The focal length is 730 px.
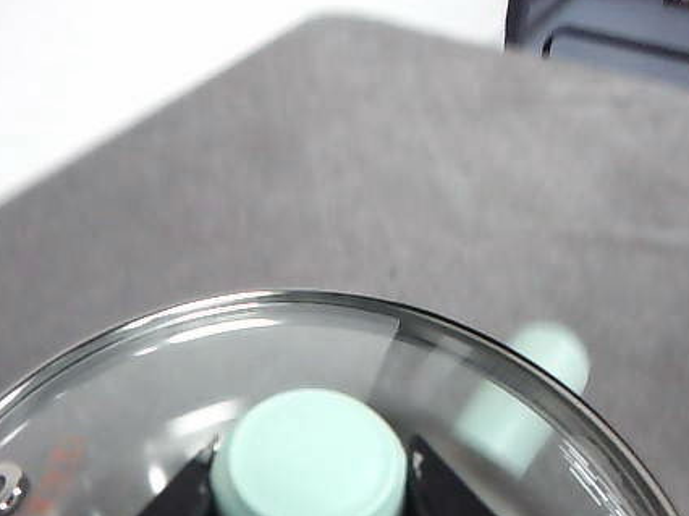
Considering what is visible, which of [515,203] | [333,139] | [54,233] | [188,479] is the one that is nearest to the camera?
[188,479]

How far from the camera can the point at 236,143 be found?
610 millimetres

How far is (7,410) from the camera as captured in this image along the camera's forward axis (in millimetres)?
164

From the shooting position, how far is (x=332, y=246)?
20.00 inches

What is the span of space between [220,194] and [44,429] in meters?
0.391

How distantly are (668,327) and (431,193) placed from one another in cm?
19.1

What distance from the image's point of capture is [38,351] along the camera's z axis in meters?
0.422

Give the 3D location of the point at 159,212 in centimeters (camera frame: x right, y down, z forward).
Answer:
(-13.5, -3.3, 53.2)

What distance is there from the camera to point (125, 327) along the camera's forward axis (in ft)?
0.607

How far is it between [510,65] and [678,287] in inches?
12.84

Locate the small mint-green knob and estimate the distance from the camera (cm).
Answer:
(311, 474), 10.5 cm

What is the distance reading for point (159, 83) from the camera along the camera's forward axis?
0.644m

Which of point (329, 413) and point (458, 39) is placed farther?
point (458, 39)

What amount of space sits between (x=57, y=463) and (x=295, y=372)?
6.3 centimetres

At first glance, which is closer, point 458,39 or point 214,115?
point 214,115

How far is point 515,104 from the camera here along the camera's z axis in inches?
26.37

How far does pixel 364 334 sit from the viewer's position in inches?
7.91

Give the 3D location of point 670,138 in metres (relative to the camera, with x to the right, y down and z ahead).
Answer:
(0.268, -0.098, 0.628)
